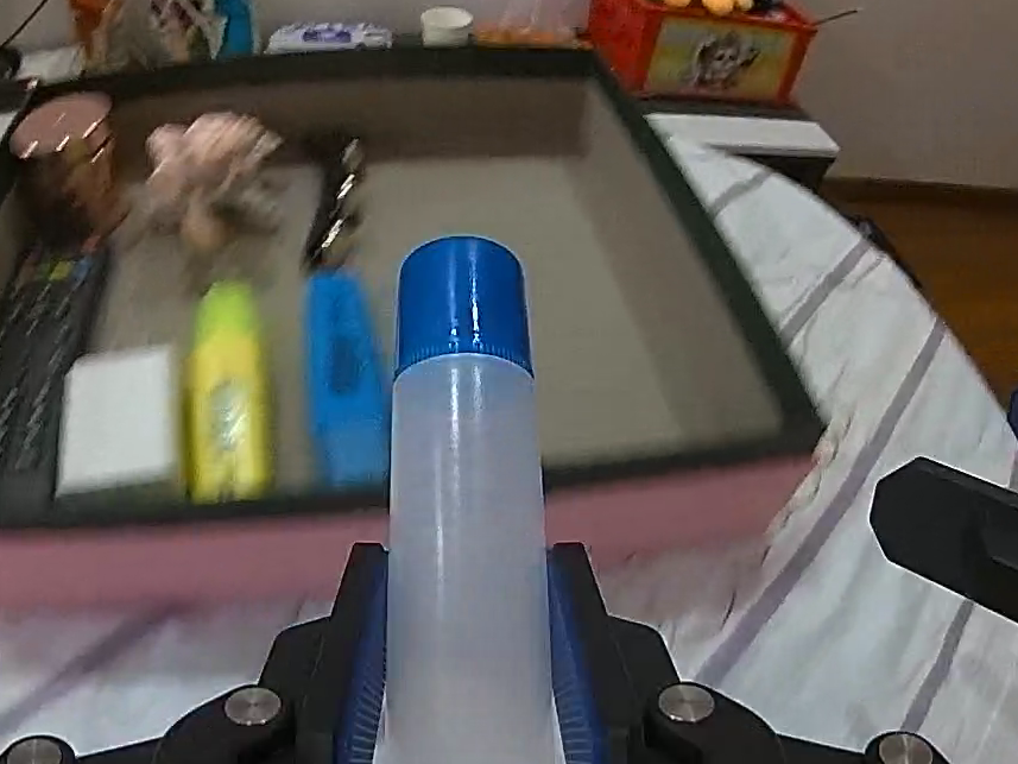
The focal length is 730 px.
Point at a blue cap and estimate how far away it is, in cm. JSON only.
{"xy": [461, 289], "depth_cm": 12.9}
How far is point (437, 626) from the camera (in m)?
0.10
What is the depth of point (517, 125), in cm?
34.9
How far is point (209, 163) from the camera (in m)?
0.26
